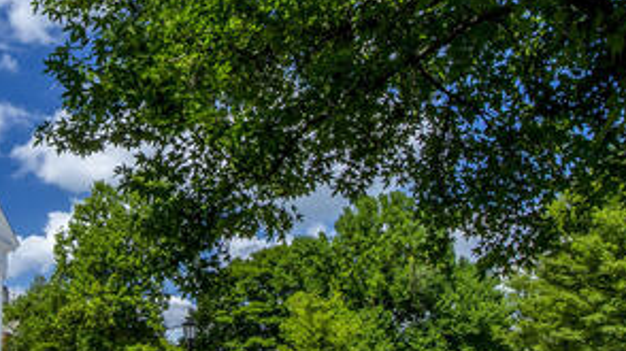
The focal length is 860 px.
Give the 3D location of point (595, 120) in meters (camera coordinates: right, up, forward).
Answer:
(2.35, 0.47, 7.71)

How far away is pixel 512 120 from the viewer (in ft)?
28.6

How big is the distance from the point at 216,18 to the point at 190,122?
107 centimetres

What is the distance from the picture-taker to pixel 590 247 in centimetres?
3109

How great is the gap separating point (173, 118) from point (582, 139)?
3.88 metres

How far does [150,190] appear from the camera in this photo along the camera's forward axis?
29.4 ft

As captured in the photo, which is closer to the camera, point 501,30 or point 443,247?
point 501,30

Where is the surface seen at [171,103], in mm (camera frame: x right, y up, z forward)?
(-1471, 754, 8791)

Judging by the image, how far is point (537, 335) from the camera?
3520cm

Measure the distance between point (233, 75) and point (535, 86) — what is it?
9.08ft

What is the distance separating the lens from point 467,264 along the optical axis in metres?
51.1

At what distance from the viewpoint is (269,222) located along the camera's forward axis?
9.86 metres

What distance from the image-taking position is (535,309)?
3569 cm

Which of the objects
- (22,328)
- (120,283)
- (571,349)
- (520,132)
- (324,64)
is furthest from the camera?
(22,328)

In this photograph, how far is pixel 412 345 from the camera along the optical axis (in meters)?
46.0

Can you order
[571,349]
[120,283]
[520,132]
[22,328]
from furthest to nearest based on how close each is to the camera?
[22,328], [120,283], [571,349], [520,132]

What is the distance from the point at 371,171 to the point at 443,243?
1160 mm

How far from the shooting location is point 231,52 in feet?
26.8

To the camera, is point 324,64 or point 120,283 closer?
point 324,64

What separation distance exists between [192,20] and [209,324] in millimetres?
42366

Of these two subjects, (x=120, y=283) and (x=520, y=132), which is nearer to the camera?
(x=520, y=132)

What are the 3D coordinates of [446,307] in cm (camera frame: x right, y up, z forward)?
(696, -706, 4730)

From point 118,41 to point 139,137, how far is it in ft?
3.72
